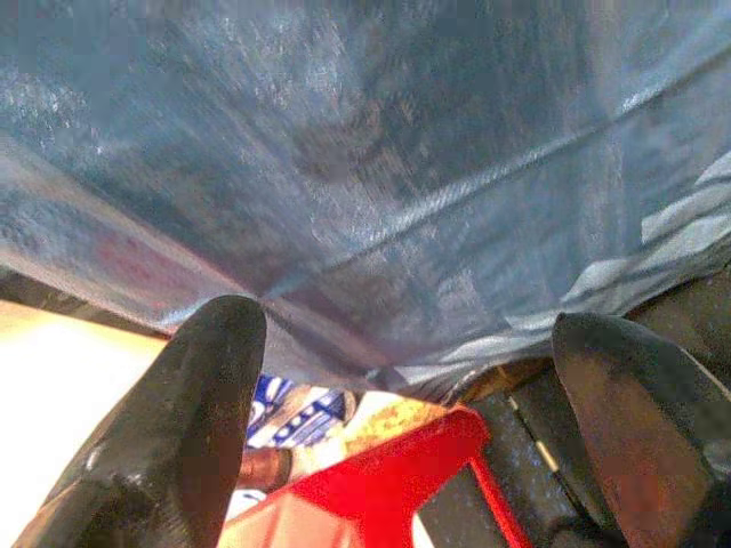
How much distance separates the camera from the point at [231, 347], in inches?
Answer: 3.1 inches
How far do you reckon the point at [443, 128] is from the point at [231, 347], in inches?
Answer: 5.0 inches
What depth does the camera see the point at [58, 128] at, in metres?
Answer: 0.137 metres
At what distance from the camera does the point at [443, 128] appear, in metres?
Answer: 0.174 metres
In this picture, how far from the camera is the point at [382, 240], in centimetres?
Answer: 21.4 centimetres
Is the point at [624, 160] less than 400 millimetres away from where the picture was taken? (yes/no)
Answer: yes
